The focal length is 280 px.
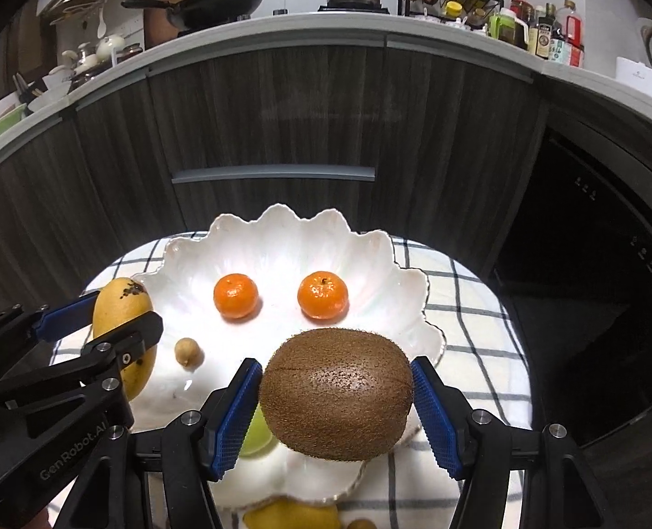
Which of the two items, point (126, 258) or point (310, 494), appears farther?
point (126, 258)

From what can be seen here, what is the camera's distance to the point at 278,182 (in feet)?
2.365

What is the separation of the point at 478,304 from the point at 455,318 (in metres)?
0.041

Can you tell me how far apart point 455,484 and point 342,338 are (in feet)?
0.595

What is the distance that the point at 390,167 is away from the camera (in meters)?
0.659

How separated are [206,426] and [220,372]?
7.28 inches

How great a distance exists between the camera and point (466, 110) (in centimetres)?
52.1

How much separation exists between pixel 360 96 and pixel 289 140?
0.669ft

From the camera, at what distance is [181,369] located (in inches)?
9.05

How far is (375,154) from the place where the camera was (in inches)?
25.27

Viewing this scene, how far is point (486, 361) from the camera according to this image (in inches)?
9.33

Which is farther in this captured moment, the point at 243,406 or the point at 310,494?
the point at 310,494

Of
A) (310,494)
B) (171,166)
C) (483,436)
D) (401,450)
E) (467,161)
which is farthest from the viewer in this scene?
(171,166)

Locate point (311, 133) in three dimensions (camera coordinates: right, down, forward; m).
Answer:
(-0.035, -0.316, 0.626)

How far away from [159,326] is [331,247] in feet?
0.664

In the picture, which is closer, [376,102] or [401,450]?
[401,450]

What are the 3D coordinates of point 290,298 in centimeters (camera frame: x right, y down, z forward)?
(-3.8, 3.5, 29.4)

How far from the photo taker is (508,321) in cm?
27.1

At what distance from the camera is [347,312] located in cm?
27.6

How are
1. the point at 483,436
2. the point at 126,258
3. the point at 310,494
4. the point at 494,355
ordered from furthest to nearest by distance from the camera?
the point at 126,258 → the point at 494,355 → the point at 310,494 → the point at 483,436

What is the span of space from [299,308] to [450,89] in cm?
57.4

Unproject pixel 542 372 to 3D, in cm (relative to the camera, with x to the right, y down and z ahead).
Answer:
(48.8, 23.4, 45.9)

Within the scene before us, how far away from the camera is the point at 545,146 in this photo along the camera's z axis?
0.470m
